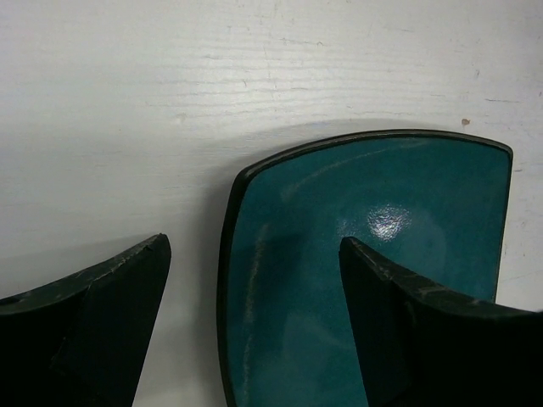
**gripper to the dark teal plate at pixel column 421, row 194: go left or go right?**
Right.

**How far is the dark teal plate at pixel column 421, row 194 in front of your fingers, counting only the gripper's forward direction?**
About 1.4 inches, forward only.

